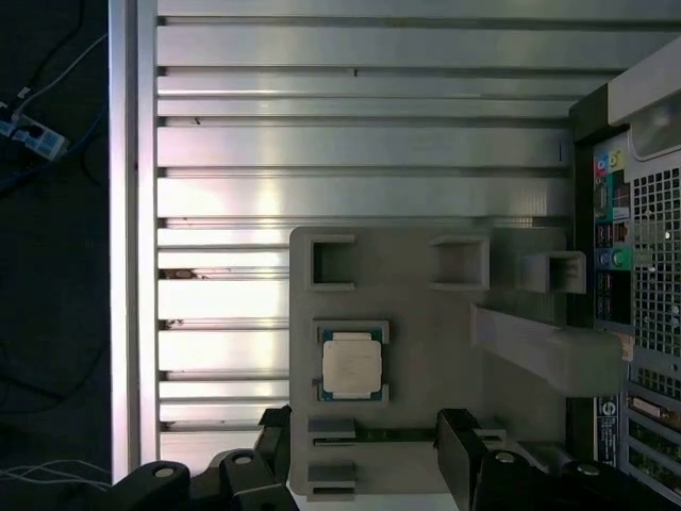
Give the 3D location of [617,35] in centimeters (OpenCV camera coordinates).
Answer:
(22.3, -18.1, 33.4)

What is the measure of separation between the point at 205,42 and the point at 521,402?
14.80 inches

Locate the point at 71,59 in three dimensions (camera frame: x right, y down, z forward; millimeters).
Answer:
(-722, -542, 1119)

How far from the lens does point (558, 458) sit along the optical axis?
315 mm

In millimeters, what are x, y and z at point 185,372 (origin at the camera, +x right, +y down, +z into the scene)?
(-121, 87, 328)

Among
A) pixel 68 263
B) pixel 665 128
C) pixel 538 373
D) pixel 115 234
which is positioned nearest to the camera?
pixel 538 373

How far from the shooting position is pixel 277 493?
0.286 feet

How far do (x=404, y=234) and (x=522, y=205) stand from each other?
100 millimetres

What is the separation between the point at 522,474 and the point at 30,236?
4.392ft

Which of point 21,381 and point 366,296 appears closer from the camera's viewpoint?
point 366,296

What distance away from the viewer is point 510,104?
0.334 metres

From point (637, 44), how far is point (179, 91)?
1.206 feet

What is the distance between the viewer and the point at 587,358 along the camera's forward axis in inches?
7.41

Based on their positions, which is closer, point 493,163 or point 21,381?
point 493,163

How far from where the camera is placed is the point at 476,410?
0.327 meters

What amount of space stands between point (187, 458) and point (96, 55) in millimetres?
1192

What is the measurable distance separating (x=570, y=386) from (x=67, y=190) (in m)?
1.269

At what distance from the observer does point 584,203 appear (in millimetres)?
317

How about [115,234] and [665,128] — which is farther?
[115,234]

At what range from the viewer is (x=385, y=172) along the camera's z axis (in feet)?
1.090

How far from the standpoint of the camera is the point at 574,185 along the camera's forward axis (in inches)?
12.59

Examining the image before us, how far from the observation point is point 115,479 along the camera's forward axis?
32.1 cm

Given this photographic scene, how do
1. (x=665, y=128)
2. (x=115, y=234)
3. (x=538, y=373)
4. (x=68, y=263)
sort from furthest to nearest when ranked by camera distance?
(x=68, y=263)
(x=115, y=234)
(x=665, y=128)
(x=538, y=373)
